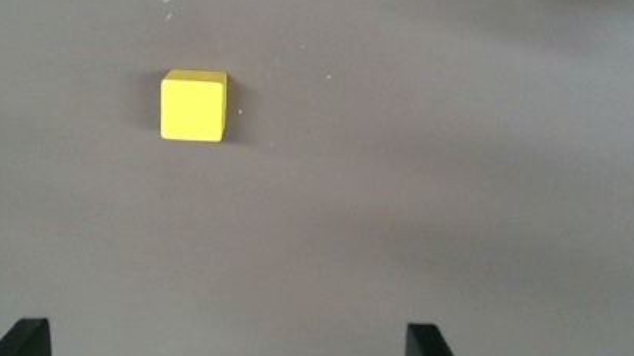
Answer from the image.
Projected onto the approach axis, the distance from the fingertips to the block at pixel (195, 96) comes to 12.9 in.
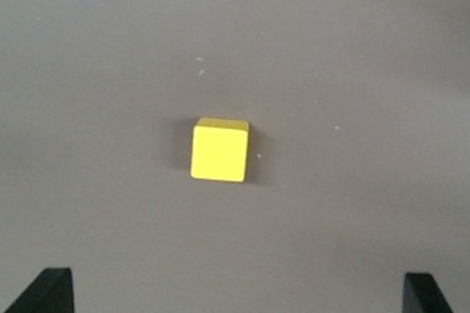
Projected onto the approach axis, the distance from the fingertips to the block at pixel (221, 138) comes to 13.9 in.
